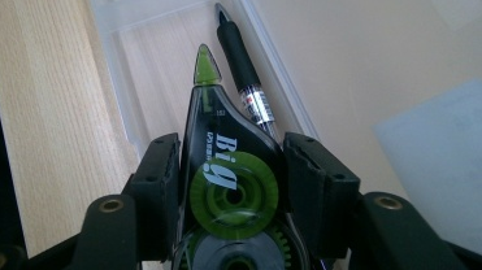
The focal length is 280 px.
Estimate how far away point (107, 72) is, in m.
0.153
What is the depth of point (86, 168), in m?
0.139
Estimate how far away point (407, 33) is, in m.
0.152
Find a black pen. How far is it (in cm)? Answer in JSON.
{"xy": [243, 72], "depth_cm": 13.8}
